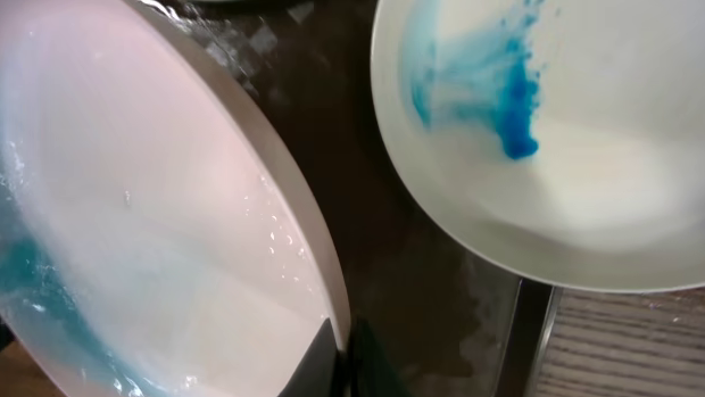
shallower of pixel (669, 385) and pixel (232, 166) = pixel (232, 166)
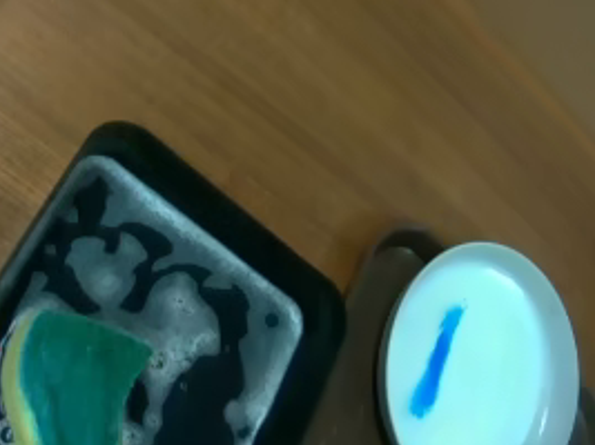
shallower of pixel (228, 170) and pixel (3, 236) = pixel (3, 236)
